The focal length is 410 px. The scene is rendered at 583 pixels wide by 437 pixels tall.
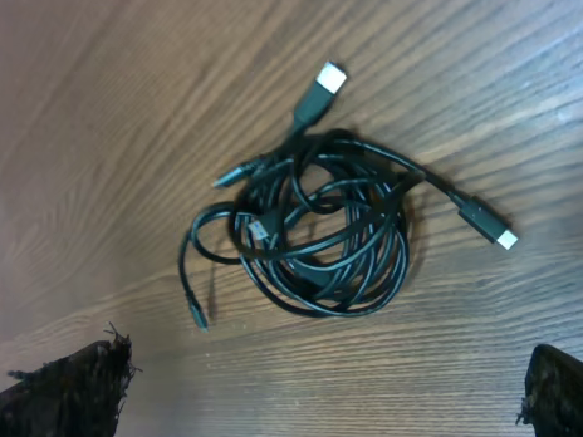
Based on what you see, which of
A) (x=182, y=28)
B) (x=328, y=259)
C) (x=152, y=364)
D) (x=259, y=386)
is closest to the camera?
(x=328, y=259)

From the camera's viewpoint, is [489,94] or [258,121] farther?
[258,121]

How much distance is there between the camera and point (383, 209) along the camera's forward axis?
0.204 metres

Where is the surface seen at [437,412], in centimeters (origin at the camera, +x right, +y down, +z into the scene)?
(8.7, 11.5, 23.4)

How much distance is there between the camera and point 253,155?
0.922 feet

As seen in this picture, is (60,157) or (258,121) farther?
(60,157)

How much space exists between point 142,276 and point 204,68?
0.696 feet

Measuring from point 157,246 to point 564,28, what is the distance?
33.7 centimetres

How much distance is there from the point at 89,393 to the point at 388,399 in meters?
0.213

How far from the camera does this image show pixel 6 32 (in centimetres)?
46.9

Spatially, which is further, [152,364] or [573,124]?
[152,364]

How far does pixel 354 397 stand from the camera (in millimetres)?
272

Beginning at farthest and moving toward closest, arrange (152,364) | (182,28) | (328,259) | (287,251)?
(152,364) → (182,28) → (328,259) → (287,251)

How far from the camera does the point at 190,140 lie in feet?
1.043

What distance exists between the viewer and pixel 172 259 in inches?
14.44

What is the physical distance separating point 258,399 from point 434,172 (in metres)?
0.238

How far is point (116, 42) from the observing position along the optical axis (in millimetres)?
350

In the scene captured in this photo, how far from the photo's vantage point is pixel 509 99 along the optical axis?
175 mm

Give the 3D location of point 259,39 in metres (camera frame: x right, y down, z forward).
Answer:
(-0.019, -0.112, 0.257)

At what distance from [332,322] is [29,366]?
24.08 inches

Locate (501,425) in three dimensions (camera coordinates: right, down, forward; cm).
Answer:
(11.4, 11.2, 21.1)

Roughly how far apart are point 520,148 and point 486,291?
74mm

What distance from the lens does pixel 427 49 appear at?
19.3 cm
